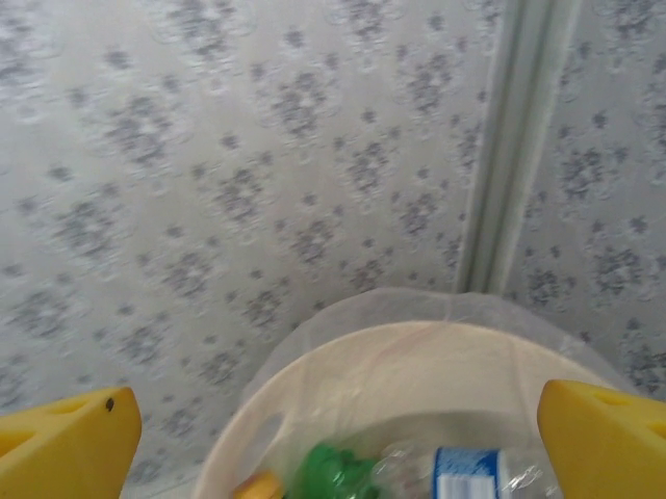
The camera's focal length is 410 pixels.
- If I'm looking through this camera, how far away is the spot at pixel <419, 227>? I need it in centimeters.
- around 43.0 cm
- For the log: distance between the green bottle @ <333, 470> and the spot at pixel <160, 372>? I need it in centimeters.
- around 20.6 cm
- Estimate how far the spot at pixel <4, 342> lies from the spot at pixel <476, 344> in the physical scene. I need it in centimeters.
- around 36.6 cm
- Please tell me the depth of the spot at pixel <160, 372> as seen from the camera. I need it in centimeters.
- around 40.1 cm
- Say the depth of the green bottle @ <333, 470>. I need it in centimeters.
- around 29.5 cm
